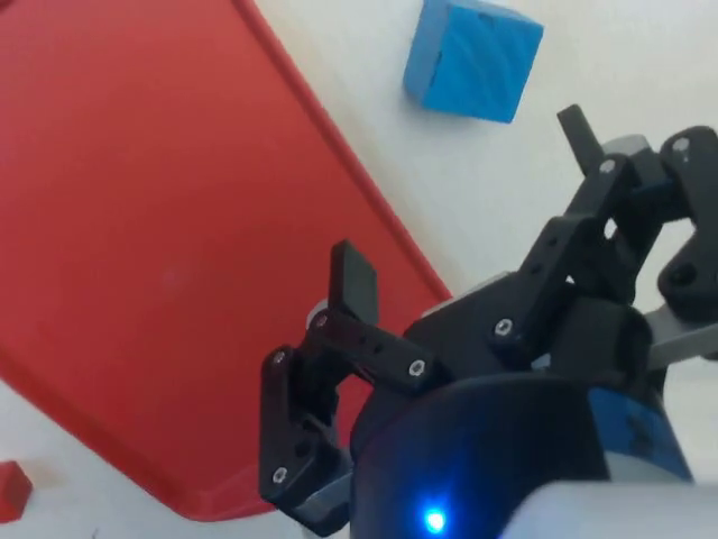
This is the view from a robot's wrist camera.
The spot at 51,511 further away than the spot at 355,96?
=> Yes.
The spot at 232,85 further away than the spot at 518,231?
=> No.
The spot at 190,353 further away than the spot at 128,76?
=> Yes.
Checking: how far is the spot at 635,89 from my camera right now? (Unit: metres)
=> 0.401 m.
